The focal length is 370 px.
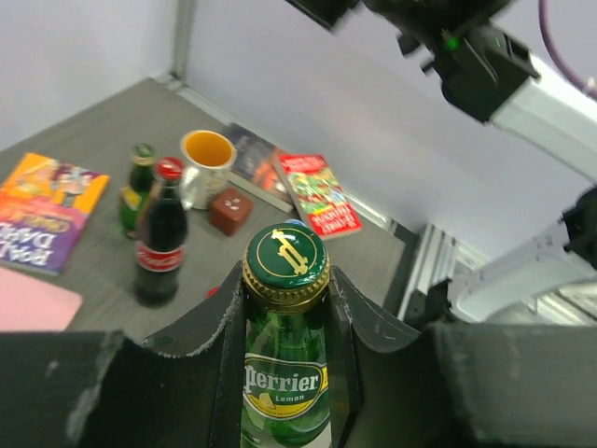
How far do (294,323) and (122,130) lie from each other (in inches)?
28.37

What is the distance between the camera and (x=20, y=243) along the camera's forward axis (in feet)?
1.698

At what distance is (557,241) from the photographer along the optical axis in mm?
439

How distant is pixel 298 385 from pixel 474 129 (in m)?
0.695

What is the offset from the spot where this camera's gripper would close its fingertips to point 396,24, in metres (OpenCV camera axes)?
(0.087, -0.191, 0.163)

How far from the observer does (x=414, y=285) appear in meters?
0.760

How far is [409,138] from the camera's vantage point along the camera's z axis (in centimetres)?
77.6

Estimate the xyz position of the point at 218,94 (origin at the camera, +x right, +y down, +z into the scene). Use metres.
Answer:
(-0.202, -0.329, 0.914)

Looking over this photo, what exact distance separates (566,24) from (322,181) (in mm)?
478

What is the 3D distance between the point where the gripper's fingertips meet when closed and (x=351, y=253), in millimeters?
611

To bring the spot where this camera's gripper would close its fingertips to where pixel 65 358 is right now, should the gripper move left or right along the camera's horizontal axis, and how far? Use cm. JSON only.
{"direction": "left", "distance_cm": 1.7}

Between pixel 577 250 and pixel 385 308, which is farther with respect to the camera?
pixel 385 308

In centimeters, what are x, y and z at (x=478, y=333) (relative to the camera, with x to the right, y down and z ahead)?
(1.7, 1.0, 3.5)

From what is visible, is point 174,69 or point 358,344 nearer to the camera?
point 358,344

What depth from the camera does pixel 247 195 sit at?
0.741m

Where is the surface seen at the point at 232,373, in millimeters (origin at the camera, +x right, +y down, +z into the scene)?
(-16, 35, 86)

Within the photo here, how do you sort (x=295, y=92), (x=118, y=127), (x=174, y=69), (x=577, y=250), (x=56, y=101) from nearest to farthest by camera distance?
(x=577, y=250)
(x=56, y=101)
(x=118, y=127)
(x=295, y=92)
(x=174, y=69)

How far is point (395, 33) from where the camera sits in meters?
0.657

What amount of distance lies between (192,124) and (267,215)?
0.274m

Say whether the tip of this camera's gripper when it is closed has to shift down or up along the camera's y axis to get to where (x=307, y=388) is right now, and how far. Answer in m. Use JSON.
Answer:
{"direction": "down", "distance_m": 0.051}

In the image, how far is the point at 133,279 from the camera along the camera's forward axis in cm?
56.1

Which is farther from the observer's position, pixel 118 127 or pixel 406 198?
pixel 406 198

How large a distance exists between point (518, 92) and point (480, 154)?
1.488 ft

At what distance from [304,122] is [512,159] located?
1.464ft

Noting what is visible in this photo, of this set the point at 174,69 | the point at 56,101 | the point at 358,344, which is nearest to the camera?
the point at 358,344

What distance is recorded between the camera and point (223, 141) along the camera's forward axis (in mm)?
640

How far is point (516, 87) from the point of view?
0.310m
